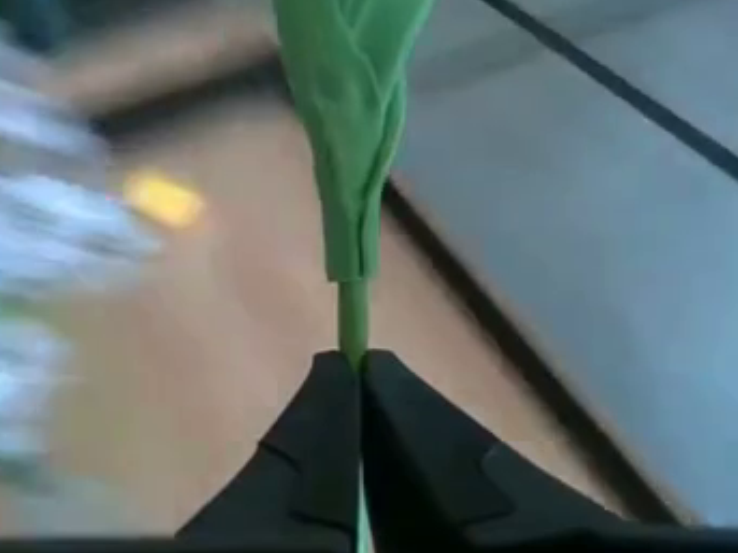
I want to know how far the spot at pixel (x=54, y=528) is from the camera.
A) 17.0 inches B) 7.8 inches C) 3.6 inches D) 37.0 inches
A)

Find the depth of the spot at pixel (x=229, y=300).
A) 13.6 inches B) 21.5 inches
B)

How far is the spot at pixel (x=711, y=319) located from the spot at pixel (x=569, y=257)?
A) 12.2 inches B) 7.5 inches
A)

